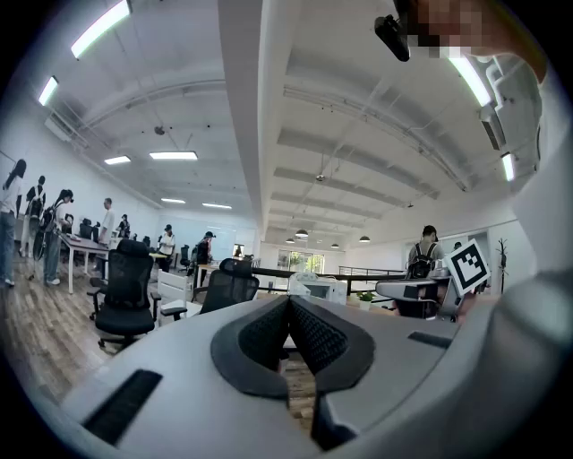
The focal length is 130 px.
[INFO] the spot at (310, 274) camera range: 1.1 m.
[INFO] extra depth of the spot at (214, 191) over the spot at (162, 240): 2.1 m.
[INFO] depth reading for the spot at (303, 176): 4.0 m.
